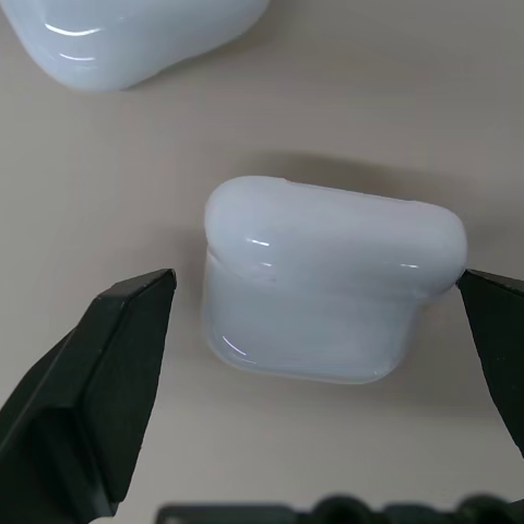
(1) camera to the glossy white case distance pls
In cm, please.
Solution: 8.8 centimetres.
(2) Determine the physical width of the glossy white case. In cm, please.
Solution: 4.7 centimetres.
